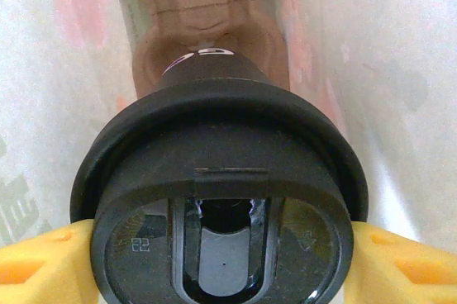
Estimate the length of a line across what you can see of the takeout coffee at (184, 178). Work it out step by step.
True span ≈ 7.7 cm
Endpoints: (75, 179), (363, 178)
Apparent span = √((363 − 75)² + (179 − 178)²) = 288 px
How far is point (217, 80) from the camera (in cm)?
8.4
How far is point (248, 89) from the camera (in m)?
0.081
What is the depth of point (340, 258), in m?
0.079
